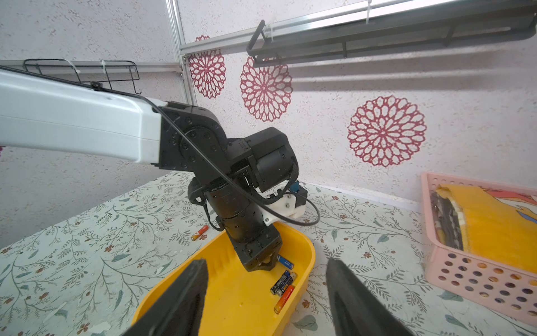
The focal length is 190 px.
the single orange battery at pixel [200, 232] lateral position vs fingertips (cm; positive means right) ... -16
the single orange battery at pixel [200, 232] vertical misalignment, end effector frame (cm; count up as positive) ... -24
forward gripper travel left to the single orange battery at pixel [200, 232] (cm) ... 26
